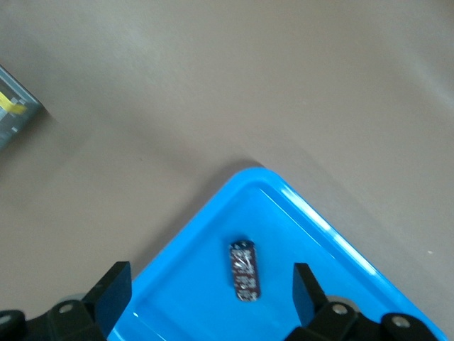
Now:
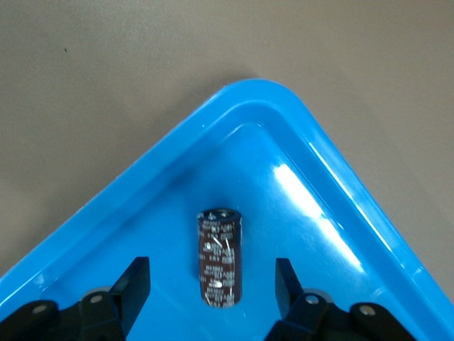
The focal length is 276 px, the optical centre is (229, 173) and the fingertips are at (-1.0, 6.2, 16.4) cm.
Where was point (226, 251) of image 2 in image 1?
[248, 266]
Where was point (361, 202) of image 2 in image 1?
[331, 235]
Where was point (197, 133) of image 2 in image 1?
[223, 201]
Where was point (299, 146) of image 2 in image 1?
[285, 203]
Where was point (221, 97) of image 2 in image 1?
[234, 179]
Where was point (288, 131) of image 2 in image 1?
[277, 194]
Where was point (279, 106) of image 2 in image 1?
[268, 181]
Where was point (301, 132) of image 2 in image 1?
[285, 195]
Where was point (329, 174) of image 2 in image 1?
[307, 219]
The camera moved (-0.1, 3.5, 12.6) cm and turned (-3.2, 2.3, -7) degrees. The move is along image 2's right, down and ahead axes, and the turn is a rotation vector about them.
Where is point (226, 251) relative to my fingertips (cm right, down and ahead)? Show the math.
Same point in image 1: (248, 266)
Lens distortion: small
Corrected for the turn = (248, 266) rotated by (3.2, -2.3, 7) degrees = (226, 250)
Parallax in y = 250 − 251 = -1 px, too small to triangulate
Depth by eye ≈ 17.5 cm
Right of the camera = (x − centre x) × depth / focal length = (226 − 229) × 17.5 / 276 = -0.2 cm
Down from the camera = (y − centre y) × depth / focal length = (251 − 173) × 17.5 / 276 = 4.9 cm
From the fingertips = (right, down, depth) − fingertips = (-0.2, 4.9, 17.5) − (-1.0, 6.2, 16.4) = (0.8, -1.3, 1.1) cm
Would the fingertips close on that exact spot? maybe
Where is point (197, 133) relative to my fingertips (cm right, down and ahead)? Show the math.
Same point in image 1: (223, 201)
Lens distortion: small
Corrected for the turn = (223, 201) rotated by (3.2, -2.3, 7) degrees = (210, 184)
Parallax in y = 184 − 133 = 51 px
Pixels from centre = 184 − 173 = 11 px
Depth = (focal length × move down − pixels from centre × move ahead) / parallax = (276 × 3.5 − 11 × 12.6) / 51 = (966 − 138.6) / 51 = 827.4 / 51 = 16.2 cm
Right of the camera = (x − centre x) × depth / focal length = (197 − 229) × 16.2 / 276 = -1.9 cm
Down from the camera = (y − centre y) × depth / focal length = (133 − 173) × 16.2 / 276 = -2.3 cm
From the fingertips = (right, down, depth) − fingertips = (-1.9, -2.3, 16.2) − (-1.0, 6.2, 16.4) = (-0.9, -8.5, -0.2) cm
Would the fingertips close on that exact spot? no
